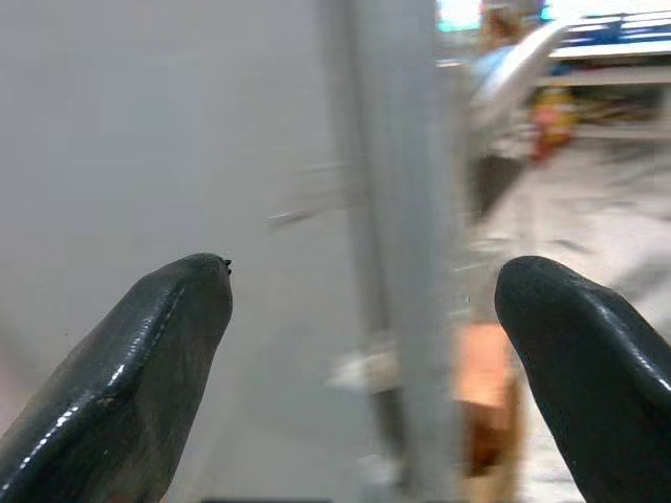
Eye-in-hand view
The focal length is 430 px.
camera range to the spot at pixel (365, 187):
23 centimeters
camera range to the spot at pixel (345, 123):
21 centimeters
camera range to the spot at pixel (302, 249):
26 centimeters
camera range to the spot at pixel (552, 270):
9 centimeters
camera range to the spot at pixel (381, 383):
32 centimeters
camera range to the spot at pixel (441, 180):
22 centimeters
